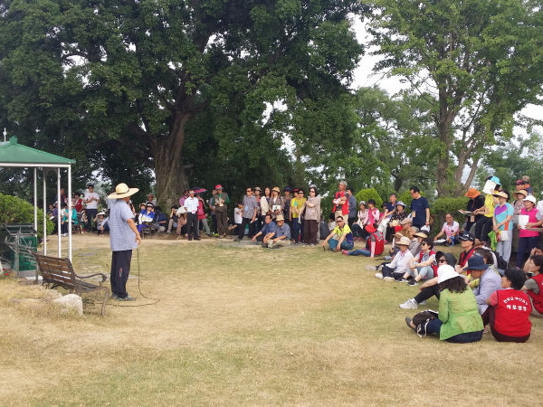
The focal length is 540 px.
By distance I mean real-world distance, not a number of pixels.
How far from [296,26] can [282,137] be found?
4.11 metres

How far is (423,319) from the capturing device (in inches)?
260

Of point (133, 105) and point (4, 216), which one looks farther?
point (133, 105)

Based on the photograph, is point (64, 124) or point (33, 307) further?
point (64, 124)

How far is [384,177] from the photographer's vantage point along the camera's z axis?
1146 inches

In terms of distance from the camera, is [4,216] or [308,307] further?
[4,216]

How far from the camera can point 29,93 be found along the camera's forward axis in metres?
18.1

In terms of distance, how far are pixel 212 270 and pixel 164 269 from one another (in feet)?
3.41

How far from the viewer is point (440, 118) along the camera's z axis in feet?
72.1

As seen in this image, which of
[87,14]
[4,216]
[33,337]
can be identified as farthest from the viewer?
[87,14]

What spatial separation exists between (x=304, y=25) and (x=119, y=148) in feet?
30.8

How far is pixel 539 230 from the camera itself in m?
8.44

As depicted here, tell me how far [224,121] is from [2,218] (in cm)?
862

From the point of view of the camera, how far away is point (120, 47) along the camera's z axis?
1786cm

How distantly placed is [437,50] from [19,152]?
52.2 ft

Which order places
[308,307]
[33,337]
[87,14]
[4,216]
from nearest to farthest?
[33,337], [308,307], [4,216], [87,14]

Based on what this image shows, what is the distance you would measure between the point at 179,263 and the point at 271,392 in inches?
306

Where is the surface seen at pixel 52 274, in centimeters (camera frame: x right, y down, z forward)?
(-325, 105, 821)

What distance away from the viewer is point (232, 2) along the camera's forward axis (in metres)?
19.2

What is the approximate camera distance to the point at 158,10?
1803 cm

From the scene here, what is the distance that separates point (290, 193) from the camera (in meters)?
16.4

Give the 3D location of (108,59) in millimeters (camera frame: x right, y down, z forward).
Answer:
(-5370, -4754, 18132)

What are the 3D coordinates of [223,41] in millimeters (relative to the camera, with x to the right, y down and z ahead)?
(-1802, -6191, 20797)
